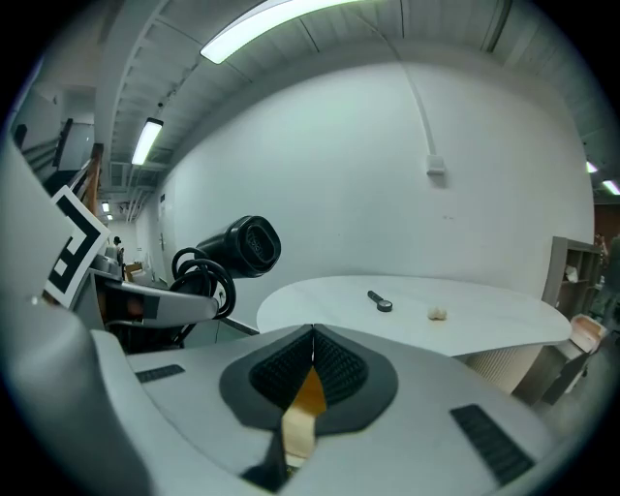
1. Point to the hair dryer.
x=242, y=246
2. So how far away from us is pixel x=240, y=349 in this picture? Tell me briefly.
66 mm or so.
